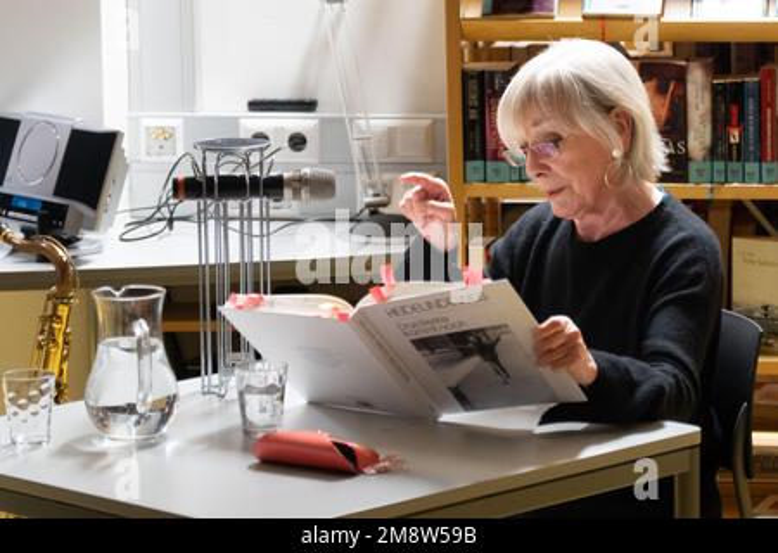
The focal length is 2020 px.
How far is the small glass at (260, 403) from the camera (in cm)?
291.3
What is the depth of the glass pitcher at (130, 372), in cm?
286.2
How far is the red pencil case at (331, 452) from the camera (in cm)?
272.6
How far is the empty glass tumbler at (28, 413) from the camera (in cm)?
285.2
